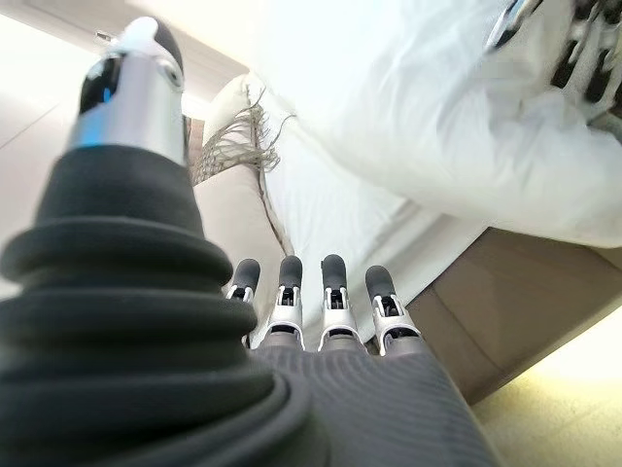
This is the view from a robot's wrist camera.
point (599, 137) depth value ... 24.0 centimeters
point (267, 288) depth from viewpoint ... 64.8 centimeters
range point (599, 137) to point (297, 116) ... 64.5 centimeters
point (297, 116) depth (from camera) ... 78.6 centimeters
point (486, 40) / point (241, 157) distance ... 78.1 centimeters
